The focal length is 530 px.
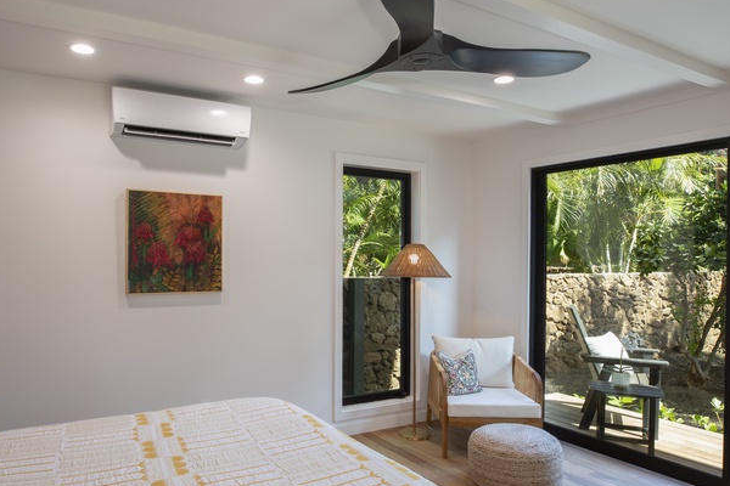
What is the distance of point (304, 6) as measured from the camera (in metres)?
2.42

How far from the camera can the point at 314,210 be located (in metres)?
4.12

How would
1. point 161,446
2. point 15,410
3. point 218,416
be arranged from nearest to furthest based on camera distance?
1. point 161,446
2. point 218,416
3. point 15,410

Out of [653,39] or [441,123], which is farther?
[441,123]

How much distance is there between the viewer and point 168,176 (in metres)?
3.47

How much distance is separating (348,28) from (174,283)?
1.92 meters

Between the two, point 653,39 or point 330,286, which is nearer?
point 653,39

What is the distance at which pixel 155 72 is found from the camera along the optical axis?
3087 millimetres

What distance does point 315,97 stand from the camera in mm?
3679

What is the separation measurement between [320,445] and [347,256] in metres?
2.60

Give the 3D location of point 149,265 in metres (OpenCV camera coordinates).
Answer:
(-1.40, 0.15, 3.34)

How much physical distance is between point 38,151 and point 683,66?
364cm

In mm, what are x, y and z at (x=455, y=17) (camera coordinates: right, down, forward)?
(406, -1033, 2589)

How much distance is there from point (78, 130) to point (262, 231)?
1.35m

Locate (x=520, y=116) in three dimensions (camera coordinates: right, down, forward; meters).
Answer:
(1.11, -0.91, 4.07)

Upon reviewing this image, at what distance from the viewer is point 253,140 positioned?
3855mm

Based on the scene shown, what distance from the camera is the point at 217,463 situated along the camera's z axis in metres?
1.77

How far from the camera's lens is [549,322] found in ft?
15.2

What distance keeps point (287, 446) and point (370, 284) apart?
2.66m

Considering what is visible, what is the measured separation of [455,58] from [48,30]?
73.4 inches

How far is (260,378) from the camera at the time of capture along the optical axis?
12.5ft

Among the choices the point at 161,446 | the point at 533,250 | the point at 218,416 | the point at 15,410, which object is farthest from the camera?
the point at 533,250

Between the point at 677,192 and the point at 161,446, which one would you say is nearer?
the point at 161,446
